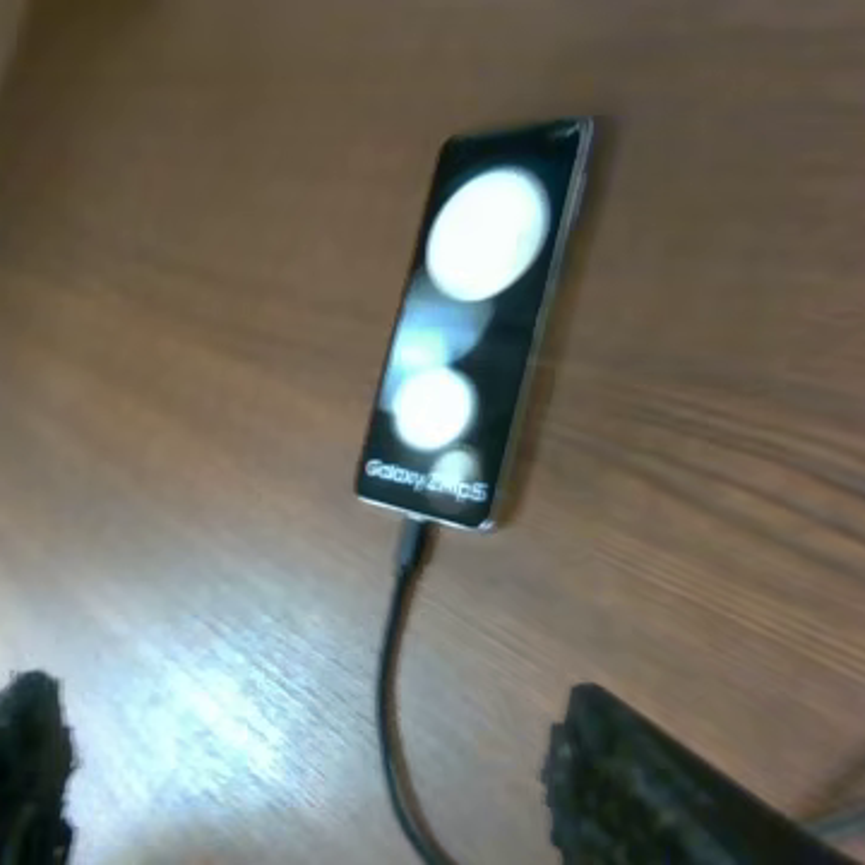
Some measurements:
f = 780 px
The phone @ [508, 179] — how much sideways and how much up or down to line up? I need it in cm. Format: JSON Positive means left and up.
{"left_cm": -7.7, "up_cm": 3.2}
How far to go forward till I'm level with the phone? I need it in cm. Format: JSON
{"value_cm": 26.6}
